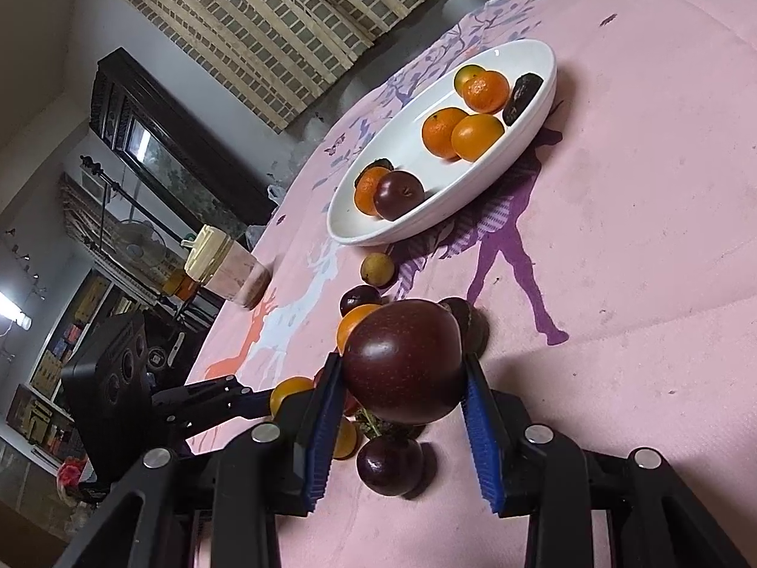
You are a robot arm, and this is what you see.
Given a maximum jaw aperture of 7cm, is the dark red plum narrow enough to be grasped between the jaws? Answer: Yes
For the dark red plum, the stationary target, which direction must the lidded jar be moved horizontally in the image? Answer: Right
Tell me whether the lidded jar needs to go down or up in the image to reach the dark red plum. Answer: Down
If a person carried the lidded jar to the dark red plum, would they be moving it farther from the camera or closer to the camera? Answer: Closer
